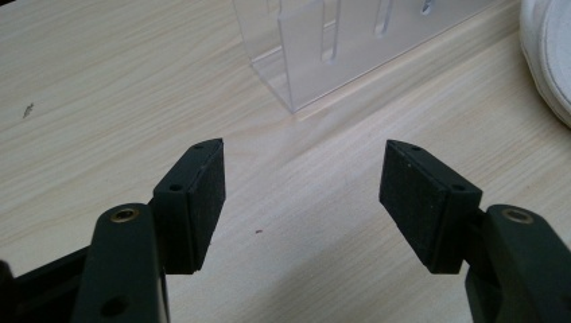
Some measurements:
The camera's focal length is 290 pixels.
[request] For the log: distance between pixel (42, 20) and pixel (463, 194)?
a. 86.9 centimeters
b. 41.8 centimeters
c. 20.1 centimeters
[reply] b. 41.8 centimeters
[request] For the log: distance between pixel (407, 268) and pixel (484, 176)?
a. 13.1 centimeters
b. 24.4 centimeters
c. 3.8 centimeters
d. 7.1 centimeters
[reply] d. 7.1 centimeters
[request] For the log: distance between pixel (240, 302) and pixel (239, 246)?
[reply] 2.8 centimeters
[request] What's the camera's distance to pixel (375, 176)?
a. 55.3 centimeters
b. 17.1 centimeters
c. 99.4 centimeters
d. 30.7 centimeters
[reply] b. 17.1 centimeters
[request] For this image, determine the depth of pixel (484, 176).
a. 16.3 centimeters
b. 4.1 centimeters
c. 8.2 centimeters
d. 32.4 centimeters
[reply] a. 16.3 centimeters
